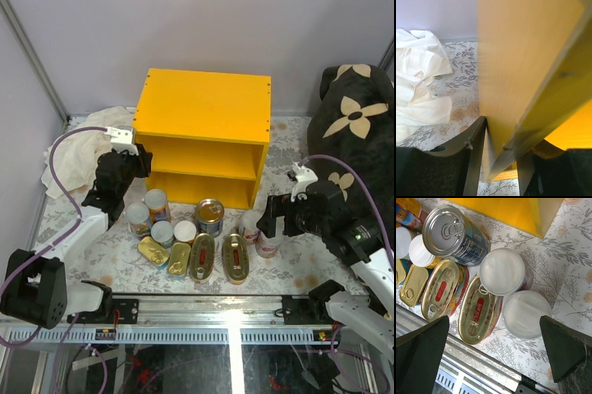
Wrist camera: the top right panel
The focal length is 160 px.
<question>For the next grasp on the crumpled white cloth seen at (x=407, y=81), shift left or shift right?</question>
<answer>Left</answer>
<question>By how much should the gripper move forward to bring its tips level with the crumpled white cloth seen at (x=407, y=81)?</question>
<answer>142 mm</answer>
